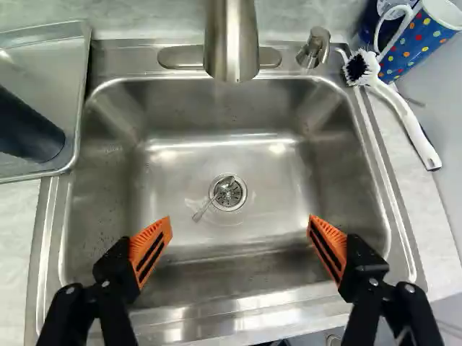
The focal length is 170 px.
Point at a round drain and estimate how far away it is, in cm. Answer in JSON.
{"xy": [231, 194], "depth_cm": 52.5}
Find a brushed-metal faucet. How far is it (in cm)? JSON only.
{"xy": [231, 42], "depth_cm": 13.7}
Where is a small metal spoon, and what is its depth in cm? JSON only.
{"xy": [214, 198], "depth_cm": 51.5}
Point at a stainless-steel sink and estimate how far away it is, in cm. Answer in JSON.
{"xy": [167, 169], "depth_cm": 50.6}
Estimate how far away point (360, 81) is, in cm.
36.4
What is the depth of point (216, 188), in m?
0.522
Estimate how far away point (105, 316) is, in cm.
8.6
